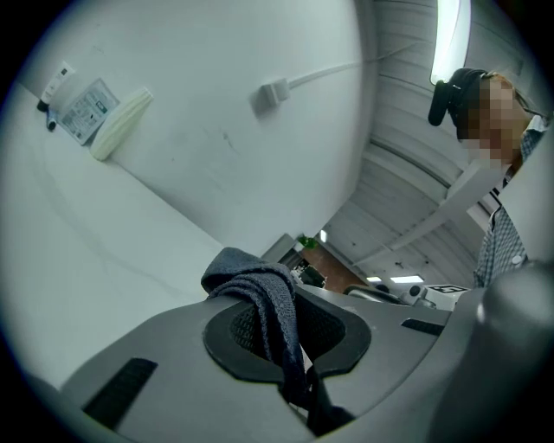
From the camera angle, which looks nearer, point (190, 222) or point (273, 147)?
point (190, 222)

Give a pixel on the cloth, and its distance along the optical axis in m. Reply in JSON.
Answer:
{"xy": [259, 285], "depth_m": 0.085}

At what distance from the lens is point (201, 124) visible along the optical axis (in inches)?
12.98

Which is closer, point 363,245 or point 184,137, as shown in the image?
point 184,137

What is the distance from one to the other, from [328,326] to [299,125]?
2.519ft

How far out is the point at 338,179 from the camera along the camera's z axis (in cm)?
133.8

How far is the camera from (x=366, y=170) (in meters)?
1.712

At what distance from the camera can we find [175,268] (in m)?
0.228

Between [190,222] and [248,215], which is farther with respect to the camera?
[248,215]

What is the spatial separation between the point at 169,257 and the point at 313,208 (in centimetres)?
131.4

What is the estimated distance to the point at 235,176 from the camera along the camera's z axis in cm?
54.7

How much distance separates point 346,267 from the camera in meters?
4.816

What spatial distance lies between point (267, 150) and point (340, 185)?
123.8 cm

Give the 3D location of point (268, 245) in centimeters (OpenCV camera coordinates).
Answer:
(-9.4, 21.2, 118.2)

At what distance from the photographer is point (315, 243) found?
1.535 metres

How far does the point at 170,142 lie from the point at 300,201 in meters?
0.937

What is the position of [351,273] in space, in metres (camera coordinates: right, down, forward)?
(2.873, 2.079, 4.703)

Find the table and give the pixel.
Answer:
(78, 259)

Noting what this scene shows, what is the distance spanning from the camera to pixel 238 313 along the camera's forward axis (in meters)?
0.066
